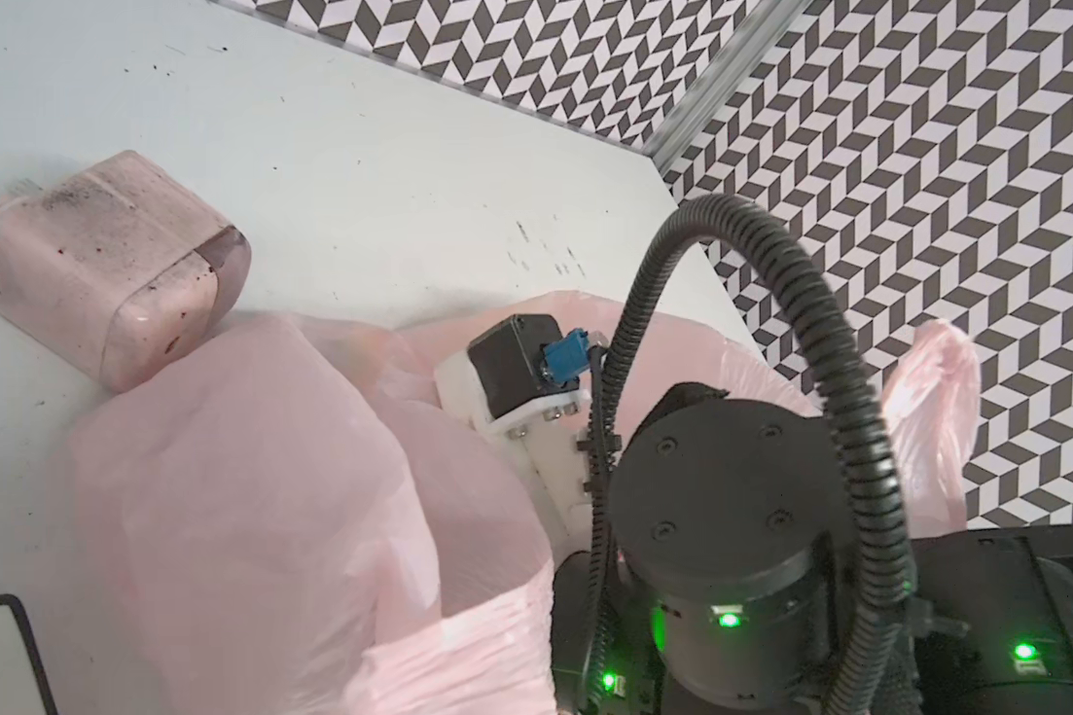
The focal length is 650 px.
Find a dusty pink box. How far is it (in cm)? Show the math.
Pixel: (115, 261)
Edge pixels: (43, 342), (168, 175)
Size in the image = √((168 - 43)² + (342 - 175)²) = 209 px
Actual size ≈ 8.6 cm
Depth = focal length · actual size / size in the image = 650 · 8.6 / 209 = 26.7 cm
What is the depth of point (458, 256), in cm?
49.2
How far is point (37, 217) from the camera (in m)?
0.250
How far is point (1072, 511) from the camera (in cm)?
63.4
